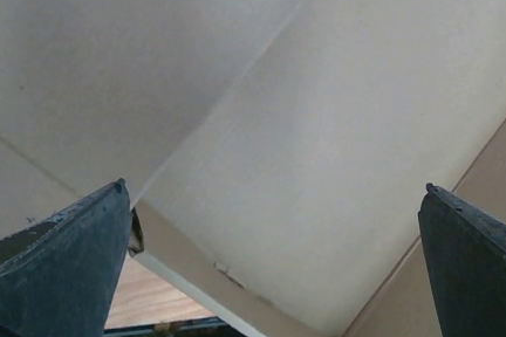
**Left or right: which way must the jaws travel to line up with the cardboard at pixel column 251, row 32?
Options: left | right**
left

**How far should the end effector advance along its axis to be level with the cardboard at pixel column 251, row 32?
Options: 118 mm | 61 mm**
118 mm

